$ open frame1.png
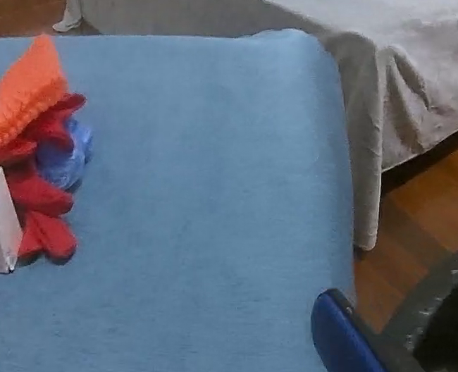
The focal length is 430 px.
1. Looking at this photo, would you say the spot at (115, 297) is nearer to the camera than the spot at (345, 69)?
Yep.
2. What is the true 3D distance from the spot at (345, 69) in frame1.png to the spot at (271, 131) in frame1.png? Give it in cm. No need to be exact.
47 cm.
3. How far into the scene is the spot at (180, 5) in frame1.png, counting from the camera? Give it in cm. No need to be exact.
116 cm.
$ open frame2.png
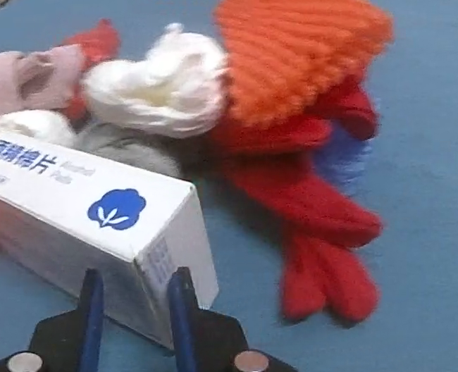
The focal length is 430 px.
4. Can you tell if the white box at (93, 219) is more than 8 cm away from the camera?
Yep.
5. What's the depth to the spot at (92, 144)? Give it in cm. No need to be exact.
18 cm.
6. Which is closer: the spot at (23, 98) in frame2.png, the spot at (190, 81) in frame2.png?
The spot at (190, 81) in frame2.png.
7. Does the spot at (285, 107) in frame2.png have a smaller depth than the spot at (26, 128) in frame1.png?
Yep.
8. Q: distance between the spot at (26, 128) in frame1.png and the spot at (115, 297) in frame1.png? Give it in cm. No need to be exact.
12 cm.
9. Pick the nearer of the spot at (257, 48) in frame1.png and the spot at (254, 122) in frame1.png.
The spot at (254, 122) in frame1.png.
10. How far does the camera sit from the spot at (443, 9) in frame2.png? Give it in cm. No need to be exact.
31 cm.
